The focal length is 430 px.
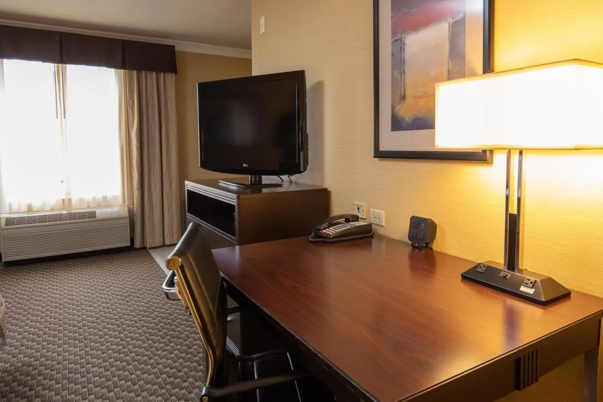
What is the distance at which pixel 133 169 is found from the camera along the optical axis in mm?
5027

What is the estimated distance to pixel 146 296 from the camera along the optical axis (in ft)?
11.8

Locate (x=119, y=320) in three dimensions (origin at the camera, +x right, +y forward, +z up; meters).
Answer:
(-1.25, 3.09, -0.83)

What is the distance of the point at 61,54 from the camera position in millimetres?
4564

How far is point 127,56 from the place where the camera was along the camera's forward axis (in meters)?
4.87

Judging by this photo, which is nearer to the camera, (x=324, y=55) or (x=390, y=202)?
(x=390, y=202)

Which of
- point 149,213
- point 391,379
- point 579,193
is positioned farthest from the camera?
point 149,213

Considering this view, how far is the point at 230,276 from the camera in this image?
146 cm

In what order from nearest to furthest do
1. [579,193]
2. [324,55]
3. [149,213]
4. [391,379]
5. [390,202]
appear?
[391,379]
[579,193]
[390,202]
[324,55]
[149,213]

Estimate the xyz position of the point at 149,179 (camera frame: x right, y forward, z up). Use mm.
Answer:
(-1746, 5135, 248)

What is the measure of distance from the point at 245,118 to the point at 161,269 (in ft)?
7.59

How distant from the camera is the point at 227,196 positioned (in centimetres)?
229

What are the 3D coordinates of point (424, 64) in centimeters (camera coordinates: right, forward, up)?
(50, 170, 55)

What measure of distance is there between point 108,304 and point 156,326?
0.66 metres

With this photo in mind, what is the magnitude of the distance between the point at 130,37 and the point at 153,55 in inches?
11.6

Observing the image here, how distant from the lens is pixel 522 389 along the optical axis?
92 centimetres

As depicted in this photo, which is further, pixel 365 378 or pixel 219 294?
pixel 219 294

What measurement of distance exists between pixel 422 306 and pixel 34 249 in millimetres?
4609

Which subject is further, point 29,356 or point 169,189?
point 169,189

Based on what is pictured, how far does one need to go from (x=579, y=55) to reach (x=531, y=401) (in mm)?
1109

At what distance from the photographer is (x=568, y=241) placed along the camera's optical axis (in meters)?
1.24

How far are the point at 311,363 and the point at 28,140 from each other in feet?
15.2

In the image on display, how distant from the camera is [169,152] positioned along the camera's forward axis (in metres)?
5.21
